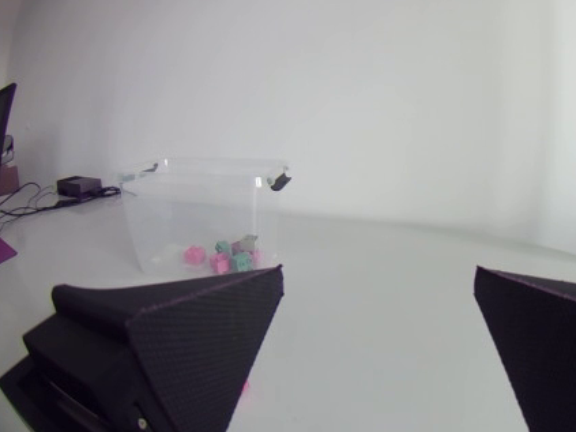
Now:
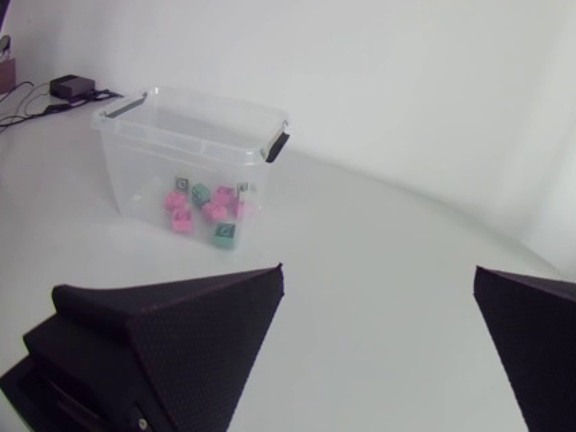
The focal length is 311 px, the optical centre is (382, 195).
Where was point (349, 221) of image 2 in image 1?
[361, 255]
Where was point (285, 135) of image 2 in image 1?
[287, 176]
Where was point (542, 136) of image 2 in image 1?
[520, 140]
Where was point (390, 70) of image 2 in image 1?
[368, 119]
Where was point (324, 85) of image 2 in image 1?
[314, 147]
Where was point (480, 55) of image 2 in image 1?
[442, 85]
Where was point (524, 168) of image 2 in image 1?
[514, 175]
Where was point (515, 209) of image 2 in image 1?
[518, 217]
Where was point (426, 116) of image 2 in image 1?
[411, 152]
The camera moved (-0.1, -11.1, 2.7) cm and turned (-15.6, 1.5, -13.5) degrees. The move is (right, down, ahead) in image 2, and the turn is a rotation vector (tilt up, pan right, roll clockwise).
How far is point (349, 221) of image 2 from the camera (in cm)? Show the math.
Match in image 1: (361, 255)
Lens distortion: small
Without the rotation = (361, 255) rotated by (15.6, -1.5, 13.5) degrees = (350, 163)
Disparity in y = 163 − 221 = -58 px
Pixels from centre = 163 − 195 = -32 px
Depth = (focal length × move down − pixels from centre × move ahead) ÷ disparity = (311 × (-11.1) − (-32) × 2.7) ÷ (-58) = (-3452.1 − (-86.4)) ÷ (-58) = -3365.7 ÷ (-58) = 58.0 cm
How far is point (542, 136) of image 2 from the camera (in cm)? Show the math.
Match in image 1: (520, 140)
Lens distortion: too large to triangulate
Depth ≈ 68.3 cm
